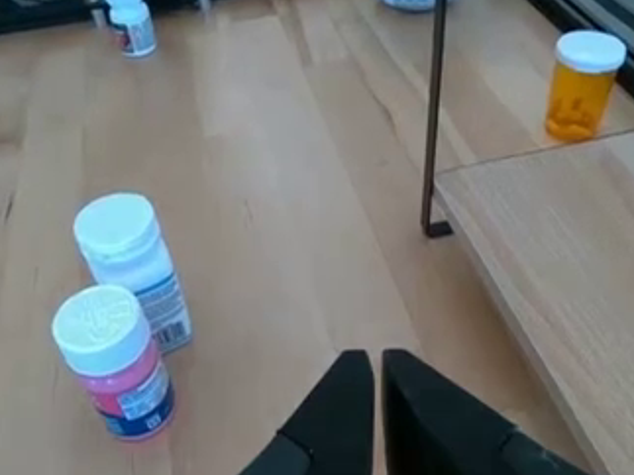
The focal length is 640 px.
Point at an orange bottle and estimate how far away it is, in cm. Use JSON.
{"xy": [583, 87], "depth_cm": 43.1}
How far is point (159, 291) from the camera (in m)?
0.32
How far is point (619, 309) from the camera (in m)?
0.29
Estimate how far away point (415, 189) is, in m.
0.43
